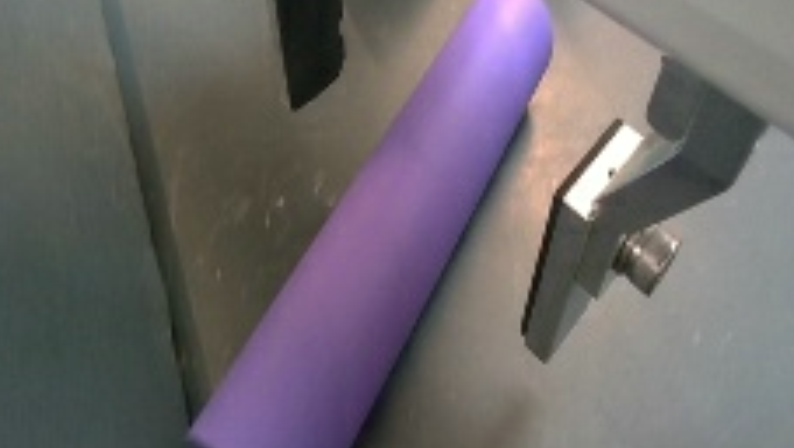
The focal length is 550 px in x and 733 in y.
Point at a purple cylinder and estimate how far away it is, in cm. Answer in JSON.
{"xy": [295, 400], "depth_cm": 12.1}
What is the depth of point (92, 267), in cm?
14.2
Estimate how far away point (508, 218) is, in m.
0.183
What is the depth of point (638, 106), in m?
0.208
